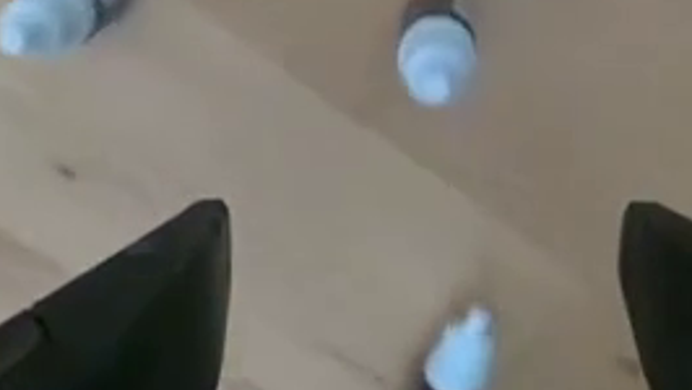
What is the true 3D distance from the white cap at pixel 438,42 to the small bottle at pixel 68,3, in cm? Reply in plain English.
The segment joining the white cap at pixel 438,42 and the small bottle at pixel 68,3 has a length of 8.2 cm.
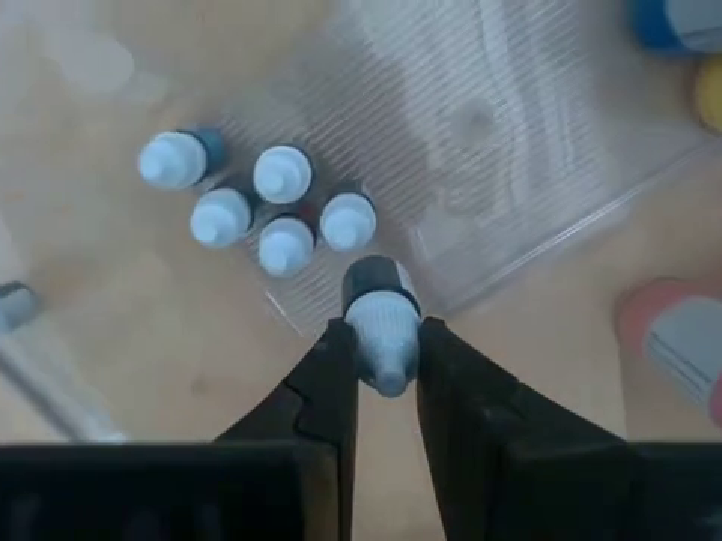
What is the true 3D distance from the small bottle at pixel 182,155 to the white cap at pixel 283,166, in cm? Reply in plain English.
The segment joining the small bottle at pixel 182,155 and the white cap at pixel 283,166 has a length of 3.1 cm.
